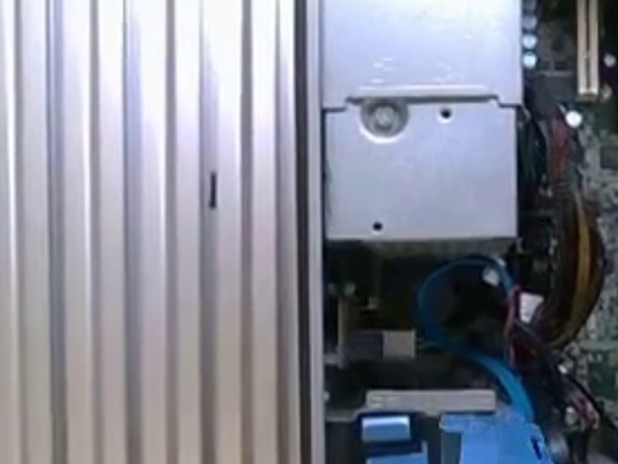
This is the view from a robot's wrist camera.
Where along the depth axis is the surface at 83,205, counting from the camera? I need it in centimeters. Round it. Write numbers in words.
Answer:
forty-eight centimetres
distance from camera to the surface at 572,377? I need it in centimeters. Round it. Write numbers in words.
Answer:
forty-one centimetres
Find how much deeper the surface at 108,312 is than the surface at 590,292 in this image. I need it in centimeters. Round it. Write numbers in words.
Answer:
twelve centimetres
The surface at 222,397 or the surface at 390,270: which one is nearer the camera?
Answer:
the surface at 390,270
Tell me the distance from the camera to the surface at 307,236. I need it in centimeters. Round it. Write numbers in words.
Answer:
twenty-nine centimetres
Please give distance of the surface at 572,377 from the surface at 108,312. I need it in centimeters. Round it. Write numbers in words.
Answer:
twenty-four centimetres
How distant is the surface at 83,205 from the surface at 222,397? I need it in centimeters. Round it. Write numbers in words.
Answer:
twelve centimetres
